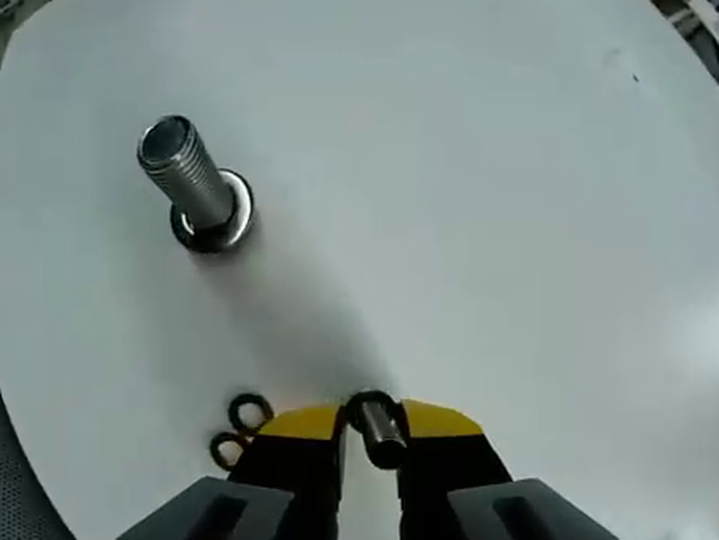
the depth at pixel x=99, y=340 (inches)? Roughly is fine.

5 in.

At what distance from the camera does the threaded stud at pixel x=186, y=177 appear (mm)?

85 mm.

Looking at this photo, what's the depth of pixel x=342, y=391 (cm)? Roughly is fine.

13 cm.

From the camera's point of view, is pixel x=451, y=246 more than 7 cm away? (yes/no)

Yes.

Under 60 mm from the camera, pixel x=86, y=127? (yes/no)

No.

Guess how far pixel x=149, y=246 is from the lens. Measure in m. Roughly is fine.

0.13 m.

